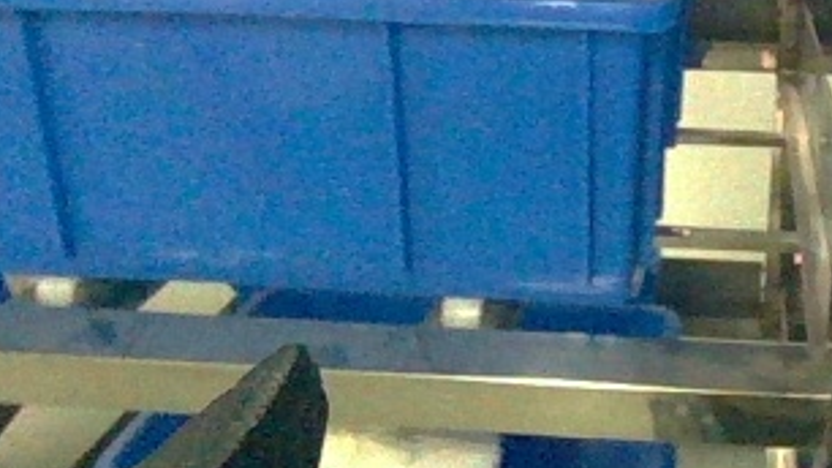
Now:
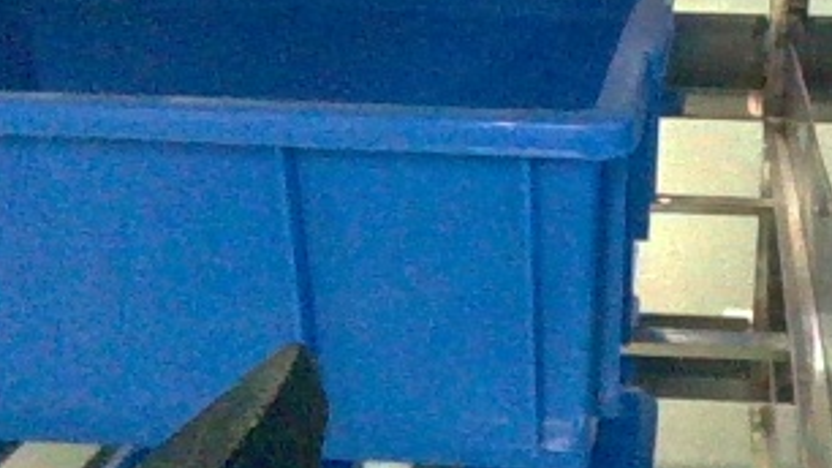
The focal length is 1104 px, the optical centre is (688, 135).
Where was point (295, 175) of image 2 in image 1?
[396, 48]
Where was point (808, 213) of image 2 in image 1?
[816, 143]
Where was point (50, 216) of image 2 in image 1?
[196, 84]
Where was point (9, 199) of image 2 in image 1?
[163, 70]
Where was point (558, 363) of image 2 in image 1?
[606, 210]
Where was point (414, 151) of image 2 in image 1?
[495, 25]
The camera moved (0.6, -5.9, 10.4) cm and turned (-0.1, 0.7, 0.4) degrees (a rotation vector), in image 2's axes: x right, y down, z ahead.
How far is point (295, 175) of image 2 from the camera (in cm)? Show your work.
In image 1: (396, 48)
Lens distortion: small
With the camera's turn undone = (396, 48) rotated by (0.1, -0.7, -0.4) degrees = (381, 48)
Shift in y = 48 − 175 = -127 px
Pixels from centre = 48 − 135 = -87 px
Depth = (focal length × move down − pixels from centre × move ahead) ÷ shift = (1104 × (-5.9) − (-87) × 10.4) ÷ (-127) = (-6513.6 − (-904.8)) ÷ (-127) = -5608.8 ÷ (-127) = 44.2 cm
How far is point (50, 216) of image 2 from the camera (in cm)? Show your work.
In image 1: (196, 84)
Lens distortion: small
With the camera's turn undone = (196, 84) rotated by (0.1, -0.7, -0.4) degrees = (179, 85)
Shift in y = 85 − 216 = -131 px
Pixels from centre = 85 − 135 = -50 px
Depth = (focal length × move down − pixels from centre × move ahead) ÷ shift = (1104 × (-5.9) − (-50) × 10.4) ÷ (-131) = (-6513.6 − (-520)) ÷ (-131) = -5993.6 ÷ (-131) = 45.8 cm
